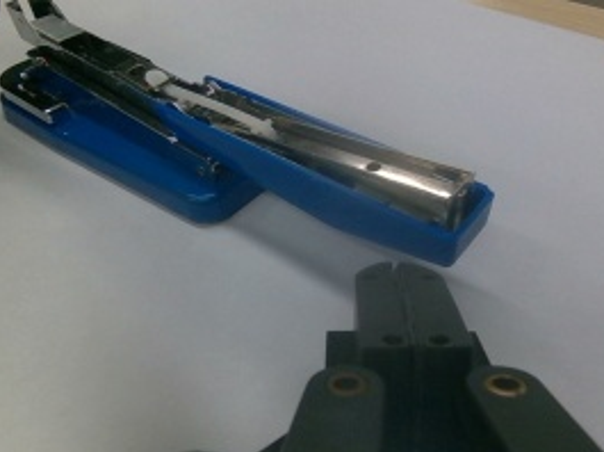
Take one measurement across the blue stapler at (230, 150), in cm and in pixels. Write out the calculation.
Real span ~ 4.6 cm
Opposite edges: (202, 222), (253, 95)
Span in the image = sqrt((253 - 202)**2 + (222 - 95)**2) = 137 px
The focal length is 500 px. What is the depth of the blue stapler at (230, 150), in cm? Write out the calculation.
Depth = focal length * real span / span in the image = 500 * 4.6 / 137 = 16.8 cm
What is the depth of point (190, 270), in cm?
15.9
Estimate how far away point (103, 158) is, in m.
0.18
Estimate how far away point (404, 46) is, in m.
0.26
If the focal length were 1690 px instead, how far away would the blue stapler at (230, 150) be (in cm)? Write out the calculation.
Depth = focal length * real span / span in the image = 1690 * 4.6 / 137 = 56.7 cm
